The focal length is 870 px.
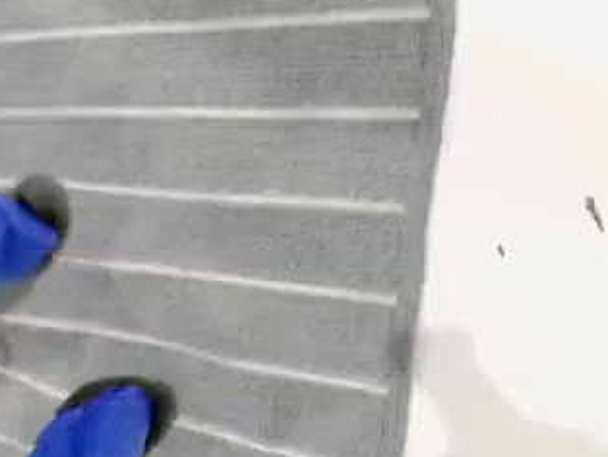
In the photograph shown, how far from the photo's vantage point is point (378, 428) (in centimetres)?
23.2

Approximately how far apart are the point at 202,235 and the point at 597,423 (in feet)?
0.380

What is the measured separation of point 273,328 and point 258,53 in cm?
7.6

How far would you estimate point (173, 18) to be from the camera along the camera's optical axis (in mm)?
259

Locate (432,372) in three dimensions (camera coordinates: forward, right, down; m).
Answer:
(0.225, 0.033, 0.037)

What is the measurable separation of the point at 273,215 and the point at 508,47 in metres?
0.073

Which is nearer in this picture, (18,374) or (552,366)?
(552,366)

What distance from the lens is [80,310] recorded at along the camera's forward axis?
11.00 inches

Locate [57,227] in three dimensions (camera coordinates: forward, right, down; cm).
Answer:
(28.1, -8.1, -0.1)

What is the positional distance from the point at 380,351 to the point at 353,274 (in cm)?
2.2

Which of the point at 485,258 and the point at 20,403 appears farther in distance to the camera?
the point at 20,403

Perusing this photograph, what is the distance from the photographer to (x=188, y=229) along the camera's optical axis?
257mm

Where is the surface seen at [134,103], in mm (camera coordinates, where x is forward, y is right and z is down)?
(266, -51, -38)

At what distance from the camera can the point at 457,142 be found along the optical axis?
0.222 metres

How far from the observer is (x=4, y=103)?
292 mm

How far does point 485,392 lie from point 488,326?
1.6 cm

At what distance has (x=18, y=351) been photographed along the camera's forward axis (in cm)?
29.5

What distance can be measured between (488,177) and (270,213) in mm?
60

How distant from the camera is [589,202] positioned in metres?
0.207

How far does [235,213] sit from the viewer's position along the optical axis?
25.0 centimetres
